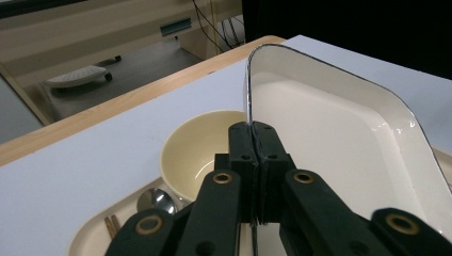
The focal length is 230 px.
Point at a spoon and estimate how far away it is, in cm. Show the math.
Pixel: (155, 200)
Opposite edges: (139, 199), (173, 201)
Size in the image = √((173 − 139)² + (201 − 199)²) = 34 px
Real size ≈ 3.5 cm
Depth = focal length × real size / size in the image = 230 × 3.5 / 34 = 23.7 cm
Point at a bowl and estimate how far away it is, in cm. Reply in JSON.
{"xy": [196, 141], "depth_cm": 26.9}
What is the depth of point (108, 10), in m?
1.183
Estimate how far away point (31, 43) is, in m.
1.078
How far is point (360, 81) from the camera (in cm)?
21.4
